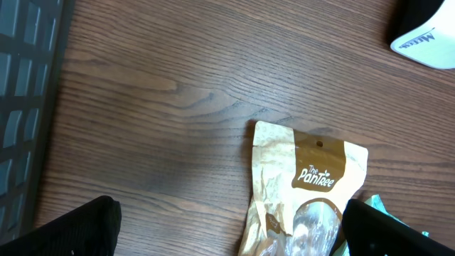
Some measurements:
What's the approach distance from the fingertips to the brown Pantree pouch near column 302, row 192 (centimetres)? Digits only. 11.6
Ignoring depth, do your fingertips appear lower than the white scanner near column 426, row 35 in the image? Yes.
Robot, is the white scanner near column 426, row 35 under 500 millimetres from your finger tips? Yes.
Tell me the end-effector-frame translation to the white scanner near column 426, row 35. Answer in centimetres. right by 20.0, up by 5.5, forward by 17.8
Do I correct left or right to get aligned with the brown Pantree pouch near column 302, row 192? right
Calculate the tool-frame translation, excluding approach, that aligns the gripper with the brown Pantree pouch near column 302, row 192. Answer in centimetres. right by 7.8, down by 9.3
